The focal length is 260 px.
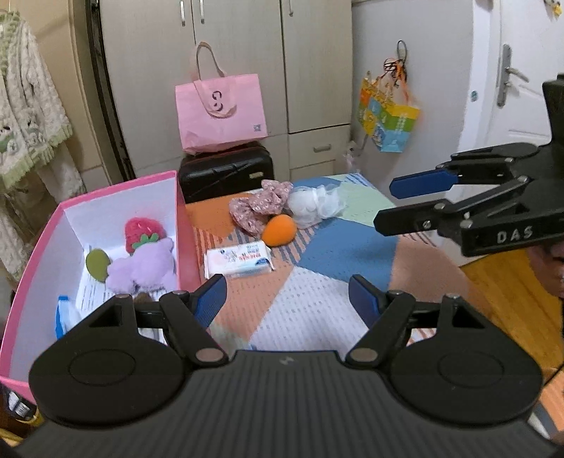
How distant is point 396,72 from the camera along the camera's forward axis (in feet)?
2.556

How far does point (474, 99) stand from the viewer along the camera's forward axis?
57.2 centimetres

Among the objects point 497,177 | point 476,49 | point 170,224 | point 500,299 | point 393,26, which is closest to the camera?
point 497,177

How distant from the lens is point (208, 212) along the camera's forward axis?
44.2 cm

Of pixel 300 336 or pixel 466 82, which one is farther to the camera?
pixel 466 82

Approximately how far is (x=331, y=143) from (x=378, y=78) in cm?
47.6

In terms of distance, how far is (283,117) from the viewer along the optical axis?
1.098m

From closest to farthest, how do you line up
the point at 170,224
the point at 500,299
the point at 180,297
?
the point at 180,297 → the point at 170,224 → the point at 500,299

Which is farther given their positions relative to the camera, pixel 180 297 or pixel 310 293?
pixel 310 293

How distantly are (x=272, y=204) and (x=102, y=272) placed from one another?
0.267 meters

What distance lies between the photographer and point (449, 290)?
0.285 meters

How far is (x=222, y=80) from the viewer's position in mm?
849

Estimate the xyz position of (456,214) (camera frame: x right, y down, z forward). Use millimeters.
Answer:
(92, -2, 120)

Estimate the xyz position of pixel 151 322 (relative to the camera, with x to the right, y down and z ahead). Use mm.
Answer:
(-51, 40, 85)

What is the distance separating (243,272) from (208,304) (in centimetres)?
20.4

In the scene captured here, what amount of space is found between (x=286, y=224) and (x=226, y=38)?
852 millimetres

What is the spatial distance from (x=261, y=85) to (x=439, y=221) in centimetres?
102.3

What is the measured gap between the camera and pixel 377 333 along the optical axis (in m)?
0.070

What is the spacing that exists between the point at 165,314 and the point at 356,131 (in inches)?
52.25

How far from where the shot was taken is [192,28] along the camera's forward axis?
738 mm

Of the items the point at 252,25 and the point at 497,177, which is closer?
the point at 497,177

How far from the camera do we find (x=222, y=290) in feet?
0.457

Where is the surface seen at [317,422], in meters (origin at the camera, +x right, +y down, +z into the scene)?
(0.006, 0.037, 0.037)
